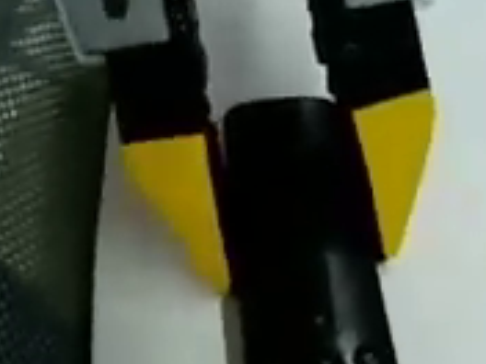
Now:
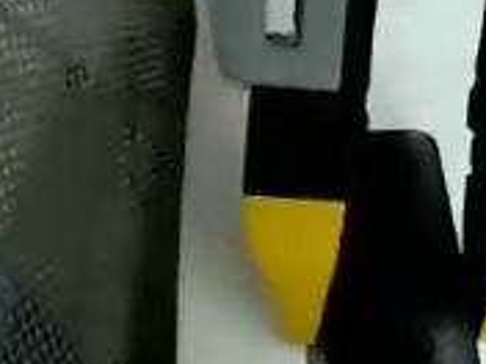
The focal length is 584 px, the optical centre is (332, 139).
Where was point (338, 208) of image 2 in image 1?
[197, 141]
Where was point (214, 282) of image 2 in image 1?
[138, 246]
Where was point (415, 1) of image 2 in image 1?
out of view
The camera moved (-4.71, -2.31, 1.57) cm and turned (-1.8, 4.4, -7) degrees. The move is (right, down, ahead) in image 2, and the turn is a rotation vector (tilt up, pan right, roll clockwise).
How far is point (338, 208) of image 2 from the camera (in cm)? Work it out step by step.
Same point in image 1: (197, 141)
Lens distortion: small
Corrected for the turn = (197, 141) rotated by (1.8, -4.4, 7) degrees = (151, 103)
Shift in x = 151 - 338 = -187 px
Pixels from centre = 151 - 332 = -181 px
Depth = (focal length * move right - pixels from centre * move ahead) / shift = (584 * (-4.71) - (-181) * 1.57) / (-187) = (-2750.64 - (-284.17)) / (-187) = -2466.47 / (-187) = 13.2 cm
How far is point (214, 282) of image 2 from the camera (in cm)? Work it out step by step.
Same point in image 1: (138, 246)
Lens distortion: too large to triangulate
Depth: about 15.4 cm
